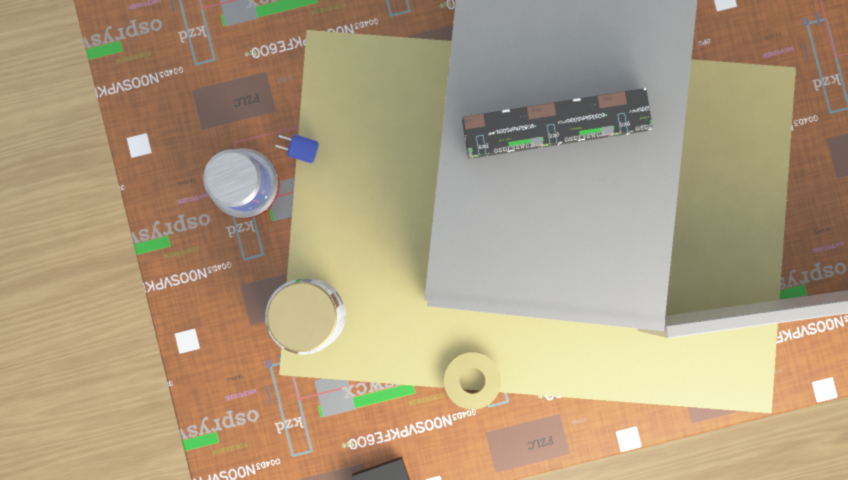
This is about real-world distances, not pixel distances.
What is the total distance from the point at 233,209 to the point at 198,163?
3.30 inches

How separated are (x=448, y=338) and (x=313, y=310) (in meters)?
0.214

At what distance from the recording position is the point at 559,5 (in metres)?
1.676

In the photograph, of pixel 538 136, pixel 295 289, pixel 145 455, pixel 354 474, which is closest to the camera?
pixel 538 136

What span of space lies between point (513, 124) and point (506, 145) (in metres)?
0.024

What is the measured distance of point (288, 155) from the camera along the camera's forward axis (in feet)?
6.213

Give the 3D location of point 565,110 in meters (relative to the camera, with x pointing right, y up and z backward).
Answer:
(0.151, 0.138, -1.636)

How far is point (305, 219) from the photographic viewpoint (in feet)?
6.269

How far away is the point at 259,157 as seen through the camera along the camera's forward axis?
1879 mm

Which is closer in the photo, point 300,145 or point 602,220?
point 602,220

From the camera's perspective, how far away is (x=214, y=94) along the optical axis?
191.6 cm

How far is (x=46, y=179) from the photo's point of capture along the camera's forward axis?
286.0cm

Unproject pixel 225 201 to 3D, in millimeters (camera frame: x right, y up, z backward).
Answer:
(-227, 44, -1756)

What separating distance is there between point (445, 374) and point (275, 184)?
31.2cm

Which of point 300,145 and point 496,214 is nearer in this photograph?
point 496,214

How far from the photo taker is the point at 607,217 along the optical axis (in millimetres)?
1670

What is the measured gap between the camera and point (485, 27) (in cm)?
167.6
